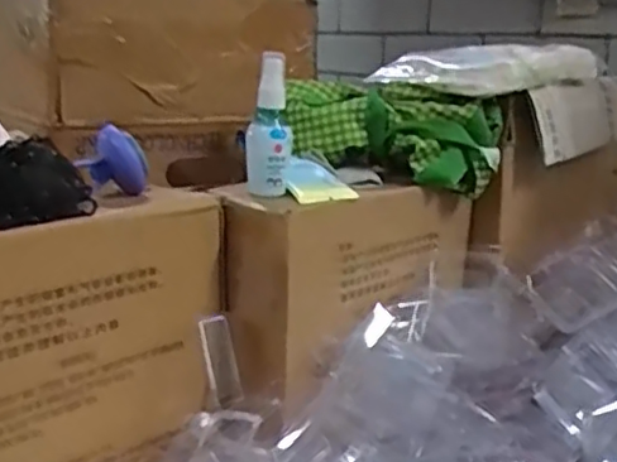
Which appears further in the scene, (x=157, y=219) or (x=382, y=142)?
(x=382, y=142)

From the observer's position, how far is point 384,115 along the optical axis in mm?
786

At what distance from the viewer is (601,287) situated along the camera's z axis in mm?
787

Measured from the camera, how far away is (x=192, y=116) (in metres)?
0.886

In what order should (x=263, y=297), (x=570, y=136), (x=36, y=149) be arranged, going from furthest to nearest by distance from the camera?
1. (x=570, y=136)
2. (x=263, y=297)
3. (x=36, y=149)

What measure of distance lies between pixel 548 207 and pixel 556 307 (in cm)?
15.5

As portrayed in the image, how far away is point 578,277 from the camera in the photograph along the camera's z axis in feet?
2.553

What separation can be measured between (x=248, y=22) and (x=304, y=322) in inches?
16.06

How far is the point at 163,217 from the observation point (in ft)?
2.058

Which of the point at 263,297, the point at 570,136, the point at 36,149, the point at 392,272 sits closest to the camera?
the point at 36,149

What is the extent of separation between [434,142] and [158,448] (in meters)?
0.379

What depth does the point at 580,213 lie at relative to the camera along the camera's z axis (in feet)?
2.962

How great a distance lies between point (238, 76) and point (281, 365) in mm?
415

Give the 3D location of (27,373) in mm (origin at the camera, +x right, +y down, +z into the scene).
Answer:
(-199, 100, 555)

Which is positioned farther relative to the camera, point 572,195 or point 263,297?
point 572,195

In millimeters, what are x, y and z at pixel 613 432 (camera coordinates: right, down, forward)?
(248, 164, 641)

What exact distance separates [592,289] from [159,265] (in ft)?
1.414

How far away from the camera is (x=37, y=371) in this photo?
56.0cm

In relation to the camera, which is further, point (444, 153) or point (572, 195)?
point (572, 195)

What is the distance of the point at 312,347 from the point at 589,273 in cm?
30.1

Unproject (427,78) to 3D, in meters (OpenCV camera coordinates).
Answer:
(0.119, -0.151, 0.781)

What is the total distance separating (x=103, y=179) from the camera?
26.18 inches

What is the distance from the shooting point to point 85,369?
589 millimetres
